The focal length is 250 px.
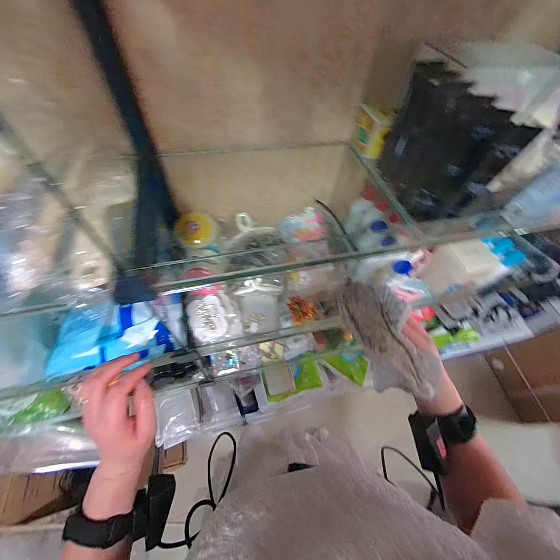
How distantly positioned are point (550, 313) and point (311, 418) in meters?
1.167

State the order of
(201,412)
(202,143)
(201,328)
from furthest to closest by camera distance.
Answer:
(201,412) → (201,328) → (202,143)

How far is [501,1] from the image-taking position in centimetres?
33.9

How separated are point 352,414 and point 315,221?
1.042 m

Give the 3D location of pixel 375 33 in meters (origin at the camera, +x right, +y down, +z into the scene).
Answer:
(0.129, -0.332, 0.335)

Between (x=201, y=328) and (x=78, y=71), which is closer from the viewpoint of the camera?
(x=78, y=71)

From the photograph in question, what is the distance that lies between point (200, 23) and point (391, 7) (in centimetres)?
24.1

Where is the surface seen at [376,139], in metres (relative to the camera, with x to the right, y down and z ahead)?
(0.152, -0.220, 0.391)

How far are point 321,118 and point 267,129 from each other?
0.299 feet

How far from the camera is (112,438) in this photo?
26.3 cm

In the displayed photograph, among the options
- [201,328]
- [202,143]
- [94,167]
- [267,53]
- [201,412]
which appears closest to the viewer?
[94,167]

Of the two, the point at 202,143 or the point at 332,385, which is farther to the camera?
the point at 332,385

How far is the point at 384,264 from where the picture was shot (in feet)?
1.587

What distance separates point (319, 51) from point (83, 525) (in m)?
0.638

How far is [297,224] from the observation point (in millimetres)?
550

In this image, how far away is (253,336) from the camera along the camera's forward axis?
0.493 m

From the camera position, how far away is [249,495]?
0.245 meters

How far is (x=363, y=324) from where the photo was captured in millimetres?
332

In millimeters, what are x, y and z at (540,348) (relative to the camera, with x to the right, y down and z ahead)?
(1277, 338, 1219)

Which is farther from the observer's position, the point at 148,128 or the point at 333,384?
the point at 333,384

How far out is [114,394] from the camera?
264 millimetres

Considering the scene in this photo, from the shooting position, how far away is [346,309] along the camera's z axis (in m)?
0.357

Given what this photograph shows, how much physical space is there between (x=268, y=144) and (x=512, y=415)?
1997 millimetres
